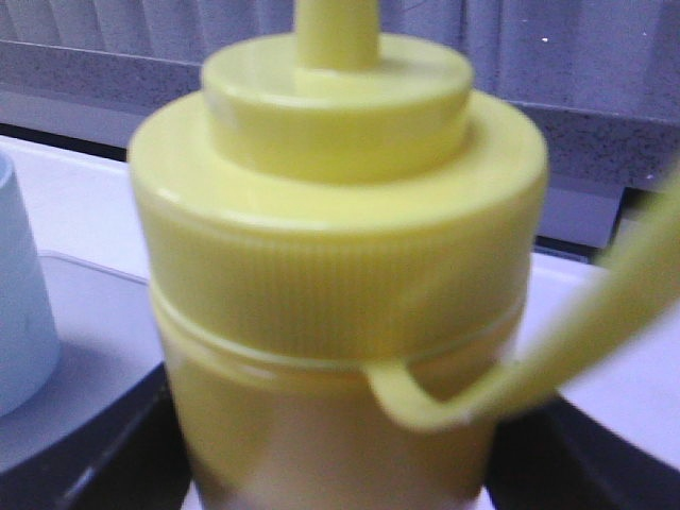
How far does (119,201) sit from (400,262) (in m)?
0.401

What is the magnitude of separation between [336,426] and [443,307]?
0.85 inches

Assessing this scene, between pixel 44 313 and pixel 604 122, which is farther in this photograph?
pixel 604 122

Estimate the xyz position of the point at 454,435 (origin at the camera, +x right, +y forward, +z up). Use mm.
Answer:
(17, 78, -28)

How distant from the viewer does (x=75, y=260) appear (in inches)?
11.17

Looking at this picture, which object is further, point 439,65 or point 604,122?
point 604,122

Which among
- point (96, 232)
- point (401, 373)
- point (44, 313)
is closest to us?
point (401, 373)

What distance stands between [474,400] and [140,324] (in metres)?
0.191

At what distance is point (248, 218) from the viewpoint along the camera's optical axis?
2.32 inches

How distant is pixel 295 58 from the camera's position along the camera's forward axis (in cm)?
7.2

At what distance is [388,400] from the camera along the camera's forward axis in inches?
2.63

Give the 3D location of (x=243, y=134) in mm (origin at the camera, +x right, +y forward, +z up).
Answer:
(-12, 65, 13)

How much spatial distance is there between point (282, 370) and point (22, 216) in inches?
5.97

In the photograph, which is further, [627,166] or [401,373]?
[627,166]

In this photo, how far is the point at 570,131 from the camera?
0.290 meters

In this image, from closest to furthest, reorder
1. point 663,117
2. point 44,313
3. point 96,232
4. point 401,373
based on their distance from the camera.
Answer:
point 401,373 < point 44,313 < point 663,117 < point 96,232

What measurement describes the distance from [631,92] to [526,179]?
291 mm

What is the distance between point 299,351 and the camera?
2.54 inches

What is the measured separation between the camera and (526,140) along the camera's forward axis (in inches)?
2.94

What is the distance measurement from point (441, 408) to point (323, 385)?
1.9 centimetres

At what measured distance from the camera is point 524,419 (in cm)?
8.6

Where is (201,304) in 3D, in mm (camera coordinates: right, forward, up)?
(-17, 67, -8)

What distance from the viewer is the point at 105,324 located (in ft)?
0.777
